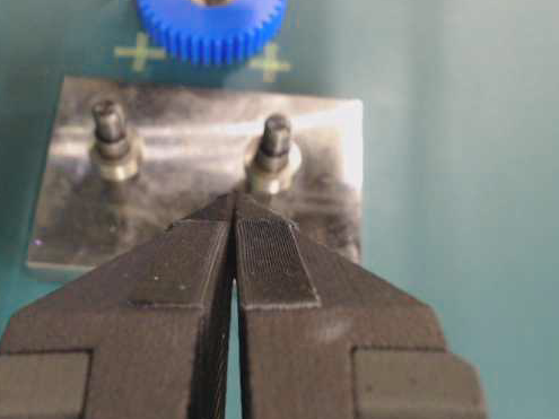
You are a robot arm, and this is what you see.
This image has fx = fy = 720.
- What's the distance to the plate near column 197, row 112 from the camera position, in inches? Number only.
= 13.5
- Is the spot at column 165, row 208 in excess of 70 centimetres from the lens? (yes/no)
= no
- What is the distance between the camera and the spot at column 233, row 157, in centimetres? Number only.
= 33.7
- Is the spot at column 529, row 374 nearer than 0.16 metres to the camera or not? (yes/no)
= no
